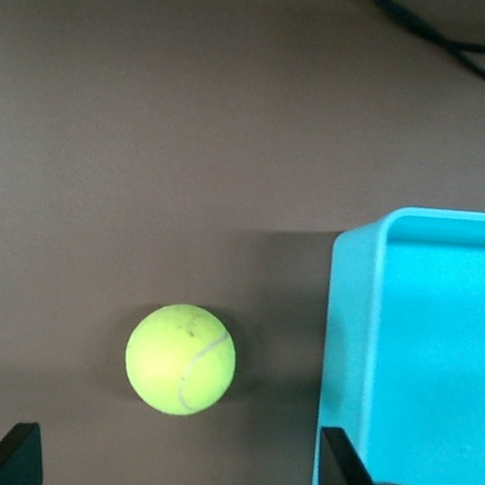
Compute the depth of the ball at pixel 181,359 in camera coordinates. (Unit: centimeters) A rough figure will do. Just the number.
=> 26
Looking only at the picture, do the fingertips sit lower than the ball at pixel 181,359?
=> yes
